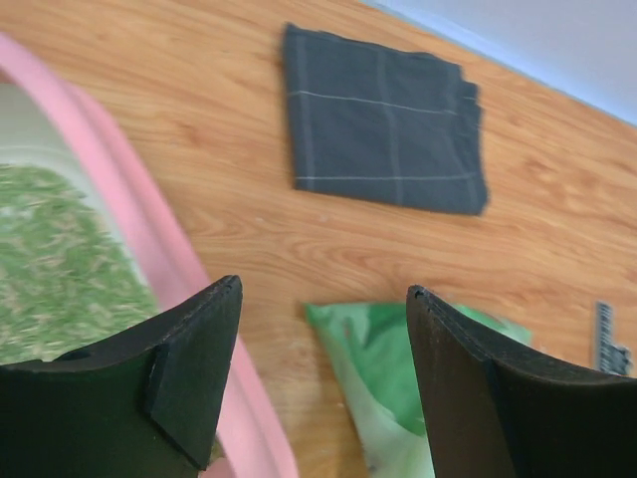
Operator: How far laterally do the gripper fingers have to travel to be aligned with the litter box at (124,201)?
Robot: Left: 9.8cm
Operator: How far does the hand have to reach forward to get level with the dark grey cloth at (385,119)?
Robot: 28.8cm
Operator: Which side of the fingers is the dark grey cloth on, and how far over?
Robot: Right: 6.0cm
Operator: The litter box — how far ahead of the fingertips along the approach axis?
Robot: 5.2cm
